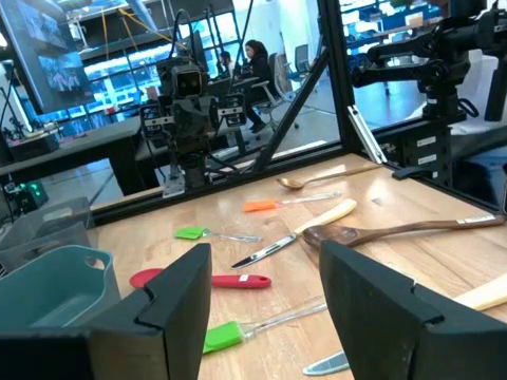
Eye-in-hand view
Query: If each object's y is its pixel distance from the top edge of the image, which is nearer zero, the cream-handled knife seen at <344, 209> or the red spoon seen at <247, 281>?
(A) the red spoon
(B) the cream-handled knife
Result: B
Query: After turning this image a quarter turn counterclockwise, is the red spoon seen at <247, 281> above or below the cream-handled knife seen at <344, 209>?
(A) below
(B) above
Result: A
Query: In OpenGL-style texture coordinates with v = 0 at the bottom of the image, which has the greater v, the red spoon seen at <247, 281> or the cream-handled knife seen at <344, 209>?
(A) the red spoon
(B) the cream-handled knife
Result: B
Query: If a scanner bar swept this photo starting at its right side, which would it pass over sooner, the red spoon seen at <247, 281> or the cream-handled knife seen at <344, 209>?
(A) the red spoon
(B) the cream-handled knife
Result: B
